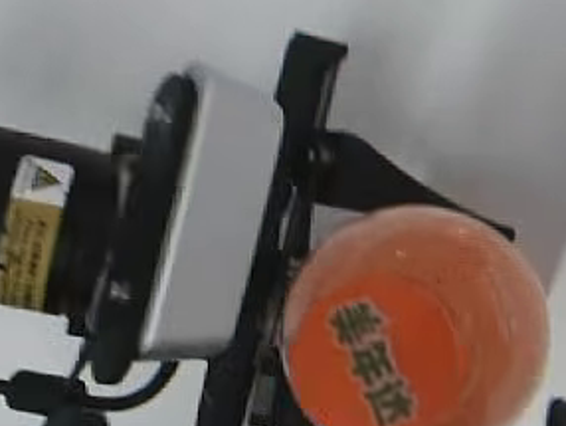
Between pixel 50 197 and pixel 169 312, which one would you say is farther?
pixel 50 197

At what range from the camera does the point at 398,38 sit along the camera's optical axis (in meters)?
0.40

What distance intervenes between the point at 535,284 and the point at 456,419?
0.219ft

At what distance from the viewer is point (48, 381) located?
1.129ft

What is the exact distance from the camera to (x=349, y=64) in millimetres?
401

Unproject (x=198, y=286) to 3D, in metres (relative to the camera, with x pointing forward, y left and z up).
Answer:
(0.237, 0.020, -0.018)

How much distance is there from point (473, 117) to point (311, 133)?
0.10 meters

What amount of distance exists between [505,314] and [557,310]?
0.662ft

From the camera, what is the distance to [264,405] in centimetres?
32.2

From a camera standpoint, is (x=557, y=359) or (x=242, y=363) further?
(x=557, y=359)

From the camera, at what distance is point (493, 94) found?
15.22 inches

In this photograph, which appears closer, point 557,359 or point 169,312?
point 169,312

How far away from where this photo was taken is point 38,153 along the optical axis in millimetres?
305

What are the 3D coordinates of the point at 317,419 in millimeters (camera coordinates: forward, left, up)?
(163, -6, -35)

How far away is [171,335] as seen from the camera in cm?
23.4

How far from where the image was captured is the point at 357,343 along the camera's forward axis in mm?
159

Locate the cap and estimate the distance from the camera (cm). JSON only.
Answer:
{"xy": [394, 345], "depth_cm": 15.8}

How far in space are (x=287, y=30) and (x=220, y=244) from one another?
18.8cm
